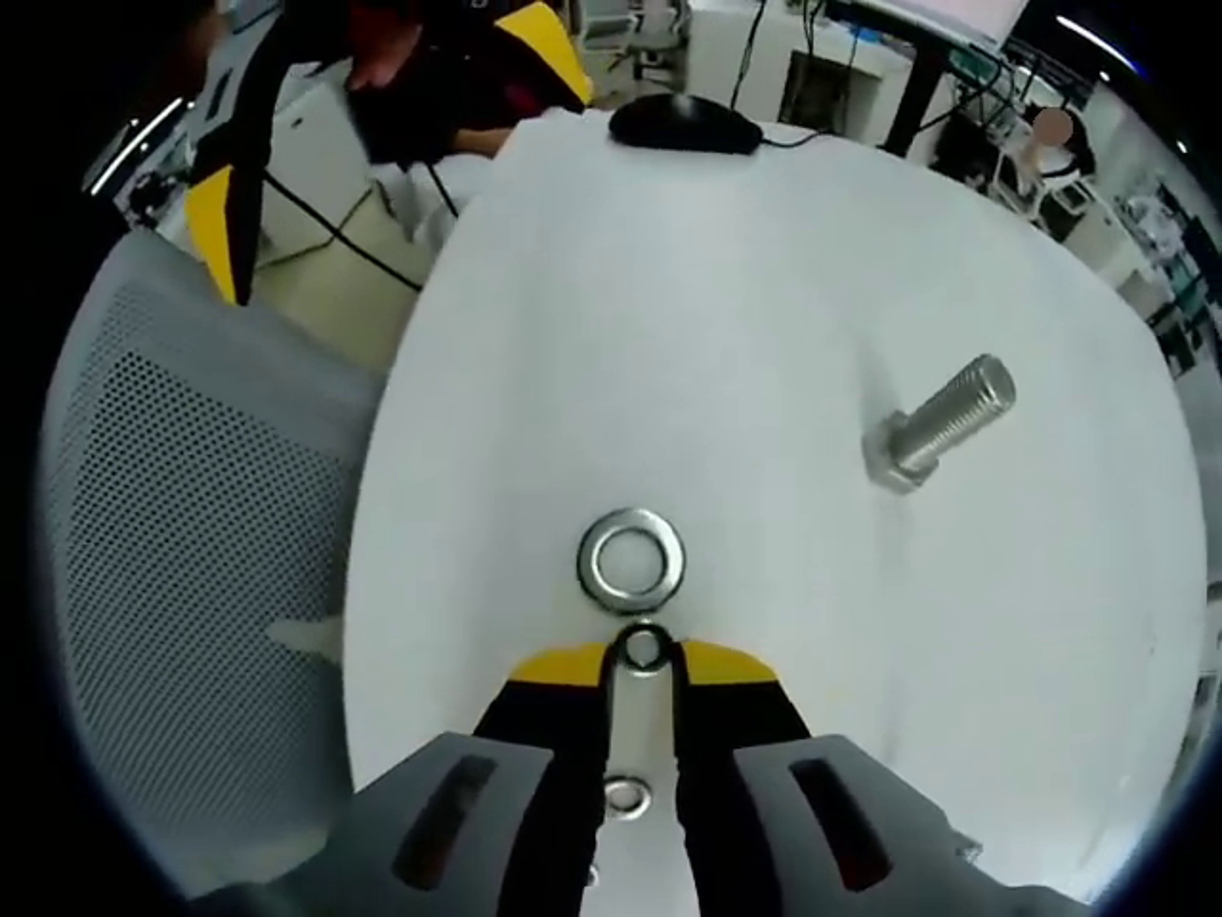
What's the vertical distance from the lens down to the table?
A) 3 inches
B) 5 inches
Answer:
B
